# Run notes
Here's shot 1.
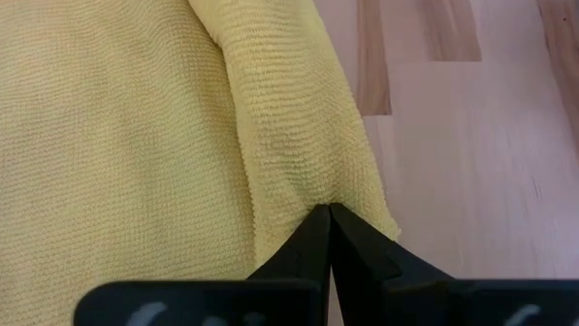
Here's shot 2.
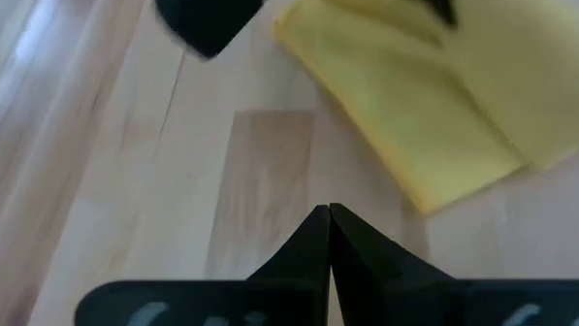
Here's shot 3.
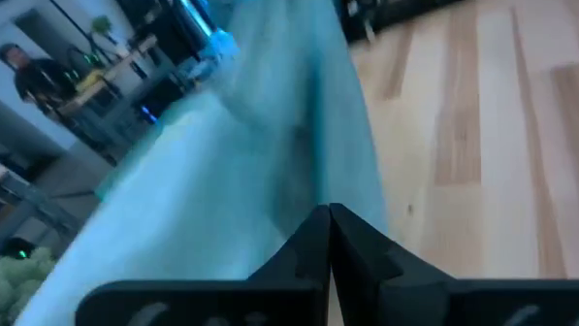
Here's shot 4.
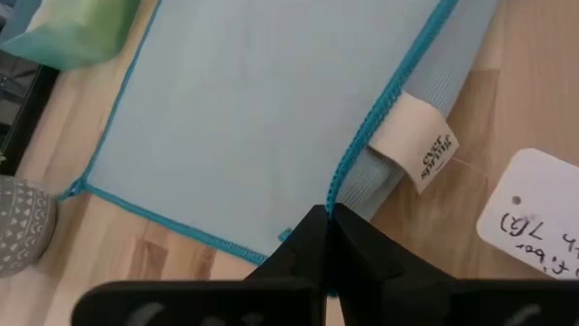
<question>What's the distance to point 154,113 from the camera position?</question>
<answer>26.9 cm.</answer>
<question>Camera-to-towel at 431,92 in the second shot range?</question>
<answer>14.8 cm.</answer>
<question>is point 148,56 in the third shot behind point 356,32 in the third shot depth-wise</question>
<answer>Yes.</answer>
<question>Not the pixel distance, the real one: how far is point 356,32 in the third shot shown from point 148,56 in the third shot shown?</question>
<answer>350.9 cm.</answer>
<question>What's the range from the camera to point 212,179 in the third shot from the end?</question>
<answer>16.7 cm.</answer>
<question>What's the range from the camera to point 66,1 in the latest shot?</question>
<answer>38.6 cm.</answer>
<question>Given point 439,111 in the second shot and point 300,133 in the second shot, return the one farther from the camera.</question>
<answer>Point 300,133 in the second shot.</answer>
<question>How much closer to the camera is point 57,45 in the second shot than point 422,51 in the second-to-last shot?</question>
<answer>21.3 cm.</answer>
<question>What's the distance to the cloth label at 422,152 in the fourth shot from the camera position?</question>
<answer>12.0 cm.</answer>
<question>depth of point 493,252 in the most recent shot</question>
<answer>11.2 cm.</answer>
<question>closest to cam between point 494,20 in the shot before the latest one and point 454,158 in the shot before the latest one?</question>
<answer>Point 454,158 in the shot before the latest one.</answer>
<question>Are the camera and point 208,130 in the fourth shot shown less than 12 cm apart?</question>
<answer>No.</answer>
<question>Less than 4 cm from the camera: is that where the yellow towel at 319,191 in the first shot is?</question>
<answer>No.</answer>
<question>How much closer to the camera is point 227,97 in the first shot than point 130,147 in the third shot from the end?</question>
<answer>5.7 cm.</answer>
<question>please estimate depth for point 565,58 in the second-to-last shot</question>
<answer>30.0 cm.</answer>
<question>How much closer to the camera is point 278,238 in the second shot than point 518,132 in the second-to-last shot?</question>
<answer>12.2 cm.</answer>
